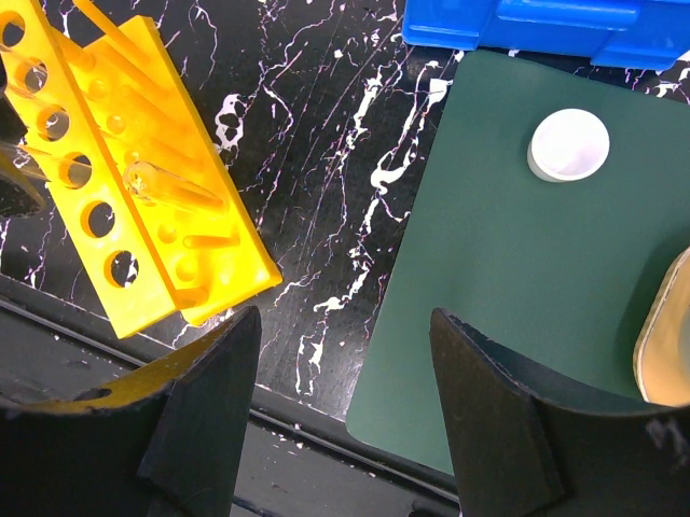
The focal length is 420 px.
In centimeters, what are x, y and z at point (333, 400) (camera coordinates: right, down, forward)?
(-1.2, 10.1, 31.2)

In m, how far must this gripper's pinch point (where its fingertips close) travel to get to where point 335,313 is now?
0.165

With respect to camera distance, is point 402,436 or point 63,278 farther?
point 63,278

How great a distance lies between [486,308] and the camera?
300 mm

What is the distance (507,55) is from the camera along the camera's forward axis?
0.993ft

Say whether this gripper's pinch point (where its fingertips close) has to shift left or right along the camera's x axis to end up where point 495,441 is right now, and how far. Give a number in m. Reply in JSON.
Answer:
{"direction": "right", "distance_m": 0.032}

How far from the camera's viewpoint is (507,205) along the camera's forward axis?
30.1cm

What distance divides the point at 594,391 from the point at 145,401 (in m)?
0.082

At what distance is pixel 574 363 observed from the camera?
293 mm

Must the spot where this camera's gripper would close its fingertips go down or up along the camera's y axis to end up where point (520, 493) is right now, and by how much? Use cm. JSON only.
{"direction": "down", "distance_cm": 2.2}

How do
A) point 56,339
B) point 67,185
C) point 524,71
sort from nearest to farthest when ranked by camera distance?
point 67,185 < point 524,71 < point 56,339

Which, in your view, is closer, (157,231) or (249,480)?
(157,231)

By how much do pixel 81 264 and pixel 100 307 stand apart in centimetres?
3.9

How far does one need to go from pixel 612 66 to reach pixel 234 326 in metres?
0.319

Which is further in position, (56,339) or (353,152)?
(56,339)

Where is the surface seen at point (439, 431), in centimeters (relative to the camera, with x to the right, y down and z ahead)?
(6.5, 12.1, 30.2)

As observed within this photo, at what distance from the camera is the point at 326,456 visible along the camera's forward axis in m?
0.311

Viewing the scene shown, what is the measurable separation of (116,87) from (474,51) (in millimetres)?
252

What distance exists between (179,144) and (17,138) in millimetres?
114

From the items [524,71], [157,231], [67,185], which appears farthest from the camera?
[524,71]

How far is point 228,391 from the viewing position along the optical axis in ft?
0.357

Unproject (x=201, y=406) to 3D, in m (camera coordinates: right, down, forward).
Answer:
(-0.032, 0.031, 0.089)

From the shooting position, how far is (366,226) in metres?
0.313

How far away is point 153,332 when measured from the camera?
0.328m

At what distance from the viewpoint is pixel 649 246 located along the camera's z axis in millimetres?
290

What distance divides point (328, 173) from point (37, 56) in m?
0.184

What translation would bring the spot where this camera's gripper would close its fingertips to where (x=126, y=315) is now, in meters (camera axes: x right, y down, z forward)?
(-0.121, 0.009, 0.081)
